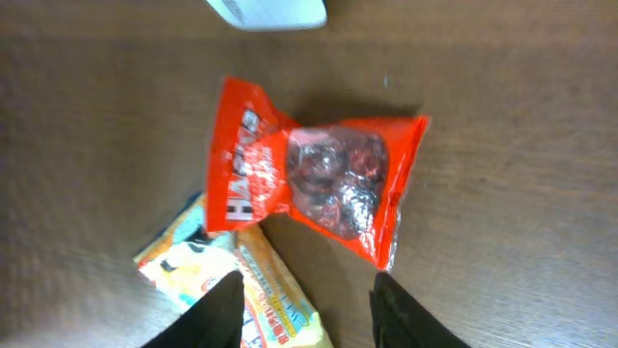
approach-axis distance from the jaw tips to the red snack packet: 0.12 m
